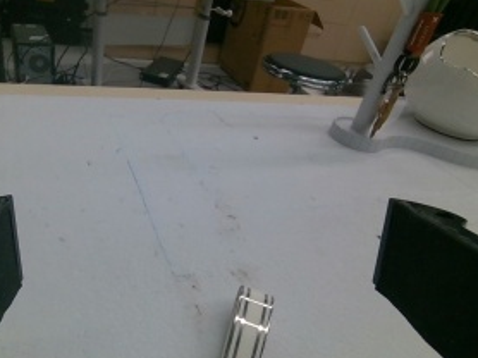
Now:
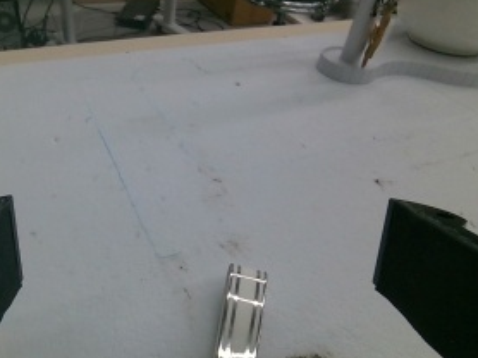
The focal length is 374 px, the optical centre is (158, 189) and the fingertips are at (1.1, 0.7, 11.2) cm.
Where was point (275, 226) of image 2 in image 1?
[283, 263]
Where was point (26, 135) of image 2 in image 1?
[62, 156]
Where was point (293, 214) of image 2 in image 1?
[299, 254]
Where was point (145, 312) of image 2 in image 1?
[158, 320]
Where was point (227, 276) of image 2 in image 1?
[237, 298]
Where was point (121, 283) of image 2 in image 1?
[138, 292]
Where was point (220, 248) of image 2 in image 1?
[231, 275]
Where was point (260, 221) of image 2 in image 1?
[269, 256]
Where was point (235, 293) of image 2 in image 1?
[242, 314]
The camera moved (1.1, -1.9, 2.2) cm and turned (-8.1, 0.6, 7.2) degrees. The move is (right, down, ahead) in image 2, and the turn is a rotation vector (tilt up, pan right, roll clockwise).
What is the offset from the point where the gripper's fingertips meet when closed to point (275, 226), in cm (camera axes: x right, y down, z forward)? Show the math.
Same point in image 1: (283, 263)
Lens distortion: small
With the camera's turn undone = (283, 263) rotated by (8.1, -0.6, -7.2) degrees = (282, 194)
Shift in y = 194 - 226 = -32 px
Pixels from centre = 194 - 189 = 5 px
Depth = (focal length * move down - pixels from centre * move ahead) / shift = (374 * (-1.9) - 5 * 2.2) / (-32) = (-710.6 - 11) / (-32) = -721.6 / (-32) = 22.6 cm
Right of the camera = (x - centre x) * depth / focal length = (275 - 158) * 22.6 / 374 = 7.1 cm
Down from the camera = (y - centre y) * depth / focal length = (226 - 189) * 22.6 / 374 = 2.2 cm
Offset = (right, down, depth) - fingertips = (7.1, 2.2, 22.6) - (1.1, 0.7, 11.2) = (6.0, 1.5, 11.4) cm
Between the fingers? no
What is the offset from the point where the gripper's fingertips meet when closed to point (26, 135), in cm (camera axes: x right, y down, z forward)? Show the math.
Same point in image 1: (62, 156)
Lens distortion: small
With the camera's turn undone = (62, 156) rotated by (8.1, -0.6, -7.2) degrees = (49, 115)
Shift in x = 49 - 26 = 23 px
Pixels from centre = 49 - 158 = -109 px
Depth = (focal length * move right - pixels from centre * move ahead) / shift = (374 * 1.1 - (-109) * 2.2) / 23 = (411.4 - (-239.8)) / 23 = 651.2 / 23 = 28.3 cm
Right of the camera = (x - centre x) * depth / focal length = (26 - 158) * 28.3 / 374 = -10.0 cm
Down from the camera = (y - centre y) * depth / focal length = (135 - 189) * 28.3 / 374 = -4.1 cm
Offset = (right, down, depth) - fingertips = (-10.0, -4.1, 28.3) - (1.1, 0.7, 11.2) = (-11.1, -4.8, 17.1) cm
Between the fingers? no
